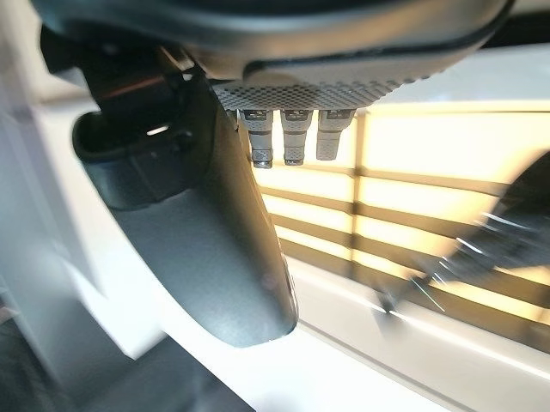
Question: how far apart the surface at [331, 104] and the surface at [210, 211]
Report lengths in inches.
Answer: about 2.1 inches

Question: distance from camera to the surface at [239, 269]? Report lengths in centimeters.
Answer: about 7.5 centimeters

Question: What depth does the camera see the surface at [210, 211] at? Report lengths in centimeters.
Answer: about 6.4 centimeters

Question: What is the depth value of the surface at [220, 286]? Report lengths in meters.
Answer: about 0.079 meters

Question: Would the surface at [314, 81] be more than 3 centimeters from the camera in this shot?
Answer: yep

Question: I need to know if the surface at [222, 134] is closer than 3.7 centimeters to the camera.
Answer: nope

